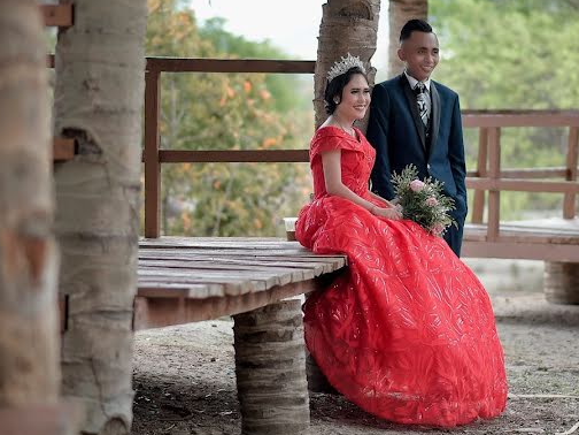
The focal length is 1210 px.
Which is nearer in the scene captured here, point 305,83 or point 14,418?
point 14,418

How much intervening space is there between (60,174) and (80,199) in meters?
0.10

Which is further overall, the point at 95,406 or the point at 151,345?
the point at 151,345

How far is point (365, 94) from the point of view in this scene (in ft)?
18.3

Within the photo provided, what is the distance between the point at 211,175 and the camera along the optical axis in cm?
1464

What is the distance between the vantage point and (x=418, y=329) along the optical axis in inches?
208

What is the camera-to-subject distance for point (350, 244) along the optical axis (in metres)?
5.50

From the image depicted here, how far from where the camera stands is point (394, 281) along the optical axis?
544 cm

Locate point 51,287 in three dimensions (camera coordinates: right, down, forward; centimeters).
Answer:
(-43, 13, 224)

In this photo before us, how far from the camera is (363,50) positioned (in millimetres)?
5890

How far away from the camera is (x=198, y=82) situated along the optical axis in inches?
588

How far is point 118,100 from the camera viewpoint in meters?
3.62

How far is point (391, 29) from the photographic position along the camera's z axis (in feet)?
32.1

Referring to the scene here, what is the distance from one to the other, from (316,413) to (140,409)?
0.79 metres

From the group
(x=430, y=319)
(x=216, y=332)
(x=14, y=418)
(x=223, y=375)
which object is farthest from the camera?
(x=216, y=332)

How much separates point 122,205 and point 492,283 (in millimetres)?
15960

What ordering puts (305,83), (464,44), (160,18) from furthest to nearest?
1. (305,83)
2. (464,44)
3. (160,18)

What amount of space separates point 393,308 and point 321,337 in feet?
1.26

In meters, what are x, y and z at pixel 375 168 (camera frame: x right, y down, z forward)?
(0.43, -0.24, 6.02)

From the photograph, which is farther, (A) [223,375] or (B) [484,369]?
(A) [223,375]

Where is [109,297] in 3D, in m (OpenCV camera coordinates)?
(-0.54, 0.24, 3.70)

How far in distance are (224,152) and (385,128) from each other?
41.3 inches

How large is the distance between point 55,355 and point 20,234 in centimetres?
27
